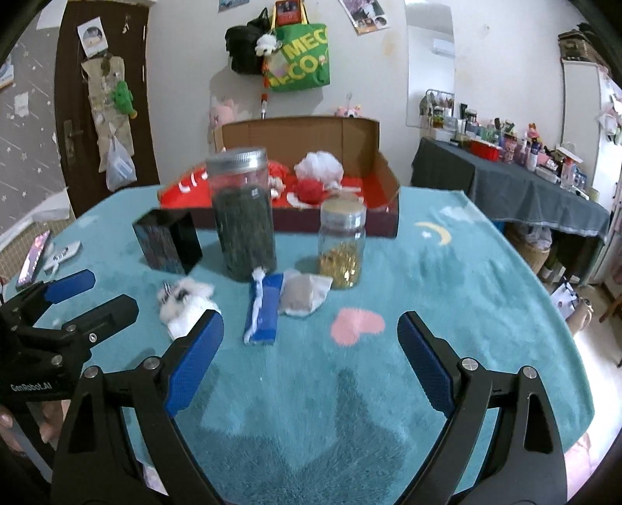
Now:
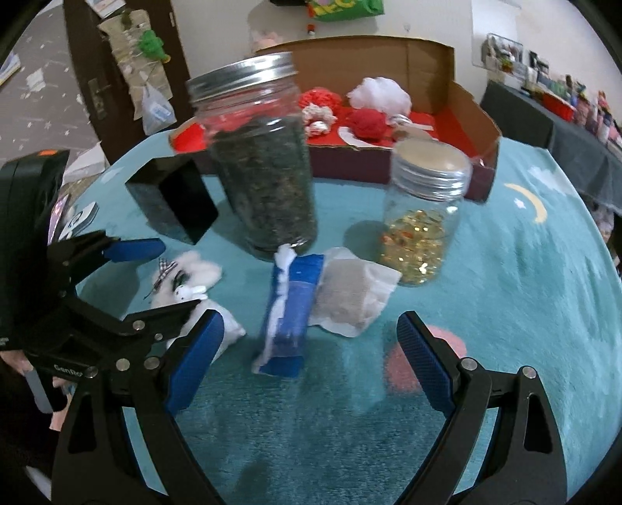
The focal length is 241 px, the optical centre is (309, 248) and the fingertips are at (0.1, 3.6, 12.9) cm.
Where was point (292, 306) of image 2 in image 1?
[266, 301]
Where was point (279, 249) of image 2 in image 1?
[254, 271]
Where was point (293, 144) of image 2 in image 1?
[265, 205]
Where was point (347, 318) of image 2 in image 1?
[301, 307]
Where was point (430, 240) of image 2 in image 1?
[349, 259]
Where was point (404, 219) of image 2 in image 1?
[332, 249]
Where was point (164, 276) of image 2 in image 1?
[169, 293]
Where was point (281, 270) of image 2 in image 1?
[257, 282]
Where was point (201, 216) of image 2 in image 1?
[190, 255]
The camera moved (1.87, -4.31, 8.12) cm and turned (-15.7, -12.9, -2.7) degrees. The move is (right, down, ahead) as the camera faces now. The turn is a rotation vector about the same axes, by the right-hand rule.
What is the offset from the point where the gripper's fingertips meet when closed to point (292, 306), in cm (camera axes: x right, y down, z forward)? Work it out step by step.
In image 1: (266, 301)
Lens distortion: small
Without the rotation = (266, 301) rotated by (15.7, 12.9, 2.7) degrees = (321, 233)
Disparity in y = 233 - 306 = -73 px
Pixels from centre = 233 - 248 = -15 px
Depth = (focal length × move down - pixels from centre × move ahead) / disparity = (241 × (-4.31) - (-15) × 8.12) / (-73) = (-1038.71 - (-121.8)) / (-73) = -916.91 / (-73) = 12.6 cm
Right of the camera = (x - centre x) × depth / focal length = (292 - 309) × 12.6 / 241 = -0.9 cm
Down from the camera = (y - centre y) × depth / focal length = (306 - 248) × 12.6 / 241 = 3.0 cm
Offset = (right, down, depth) - fingertips = (-0.9, 3.0, 12.6) - (0.1, 3.6, 12.9) = (-1.0, -0.6, -0.3) cm
Between the fingers? yes
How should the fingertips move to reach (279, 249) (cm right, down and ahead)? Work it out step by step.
In image 1: (254, 271)
Lens distortion: small
Without the rotation = (254, 271) rotated by (15.7, 12.9, 2.7) degrees = (310, 203)
Disparity in y = 203 - 249 = -46 px
Pixels from centre = 203 - 248 = -45 px
Depth = (focal length × move down - pixels from centre × move ahead) / disparity = (241 × (-4.31) - (-45) × 8.12) / (-46) = (-1038.71 - (-365.4)) / (-46) = -673.31 / (-46) = 14.6 cm
Right of the camera = (x - centre x) × depth / focal length = (279 - 309) × 14.6 / 241 = -1.8 cm
Down from the camera = (y - centre y) × depth / focal length = (249 - 248) × 14.6 / 241 = 0.1 cm
Offset = (right, down, depth) - fingertips = (-1.8, 0.1, 14.6) - (0.1, 3.6, 12.9) = (-1.9, -3.5, 1.7) cm
Between the fingers? no
